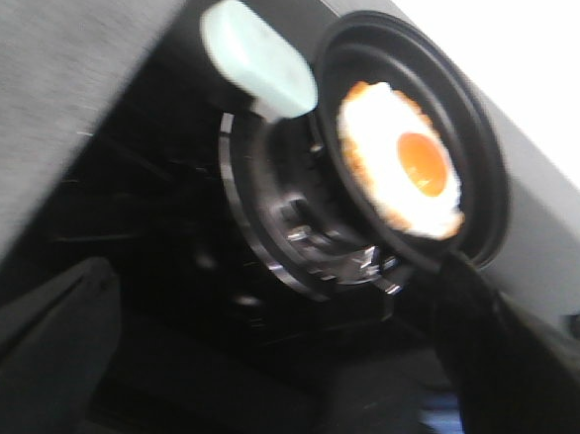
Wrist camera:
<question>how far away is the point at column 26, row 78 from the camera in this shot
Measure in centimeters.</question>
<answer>I'd say 23.6 cm.</answer>
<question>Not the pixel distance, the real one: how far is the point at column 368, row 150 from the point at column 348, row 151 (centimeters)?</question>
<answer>It's about 1.4 cm.</answer>
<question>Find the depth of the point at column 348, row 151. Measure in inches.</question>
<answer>About 10.3 in.</answer>
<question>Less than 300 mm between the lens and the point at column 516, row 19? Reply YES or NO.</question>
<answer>NO</answer>
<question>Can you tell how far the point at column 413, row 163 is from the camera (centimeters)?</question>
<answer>28.8 cm from the camera.</answer>
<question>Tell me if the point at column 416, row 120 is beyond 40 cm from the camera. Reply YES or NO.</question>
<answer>NO</answer>
